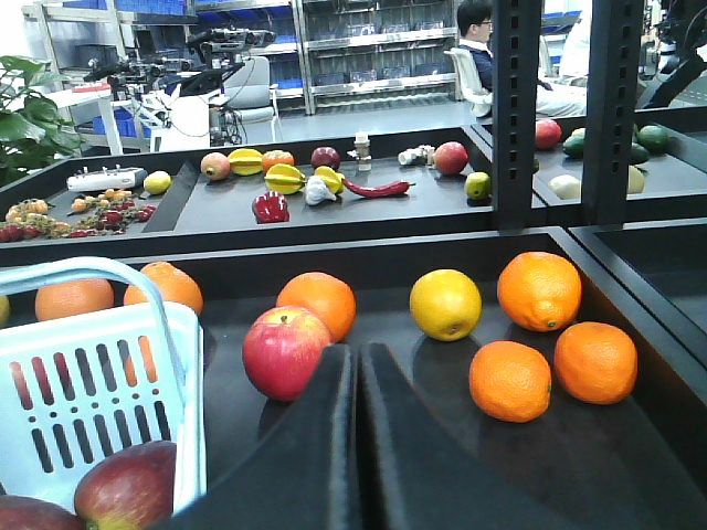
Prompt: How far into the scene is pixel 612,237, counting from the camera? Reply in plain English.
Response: Looking through the camera, pixel 612,237 is about 757 millimeters away.

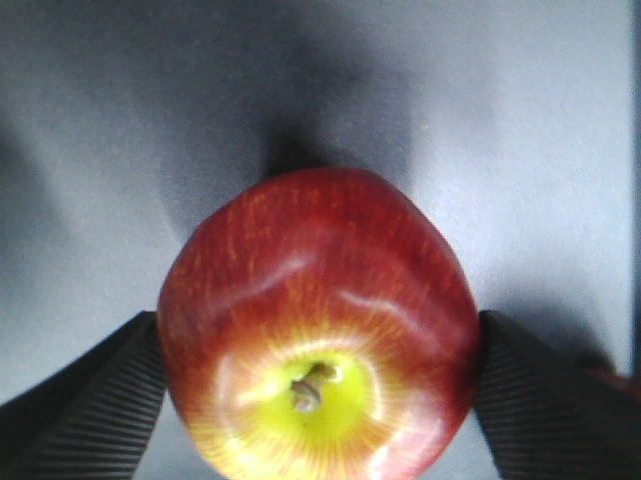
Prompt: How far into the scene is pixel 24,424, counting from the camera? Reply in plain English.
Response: Looking through the camera, pixel 24,424 is about 71 millimeters away.

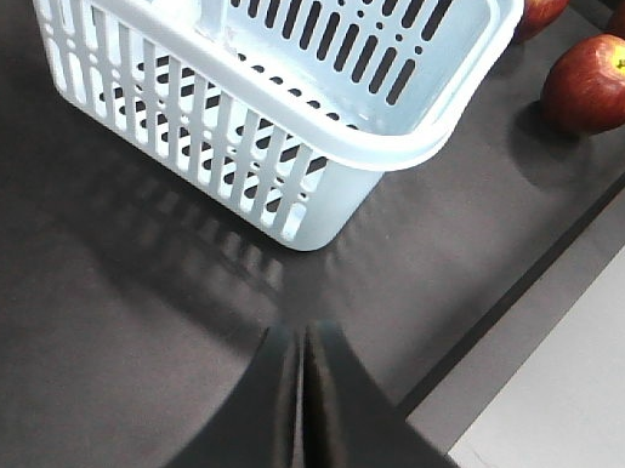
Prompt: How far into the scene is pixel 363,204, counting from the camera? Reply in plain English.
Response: Looking through the camera, pixel 363,204 is about 429 millimeters away.

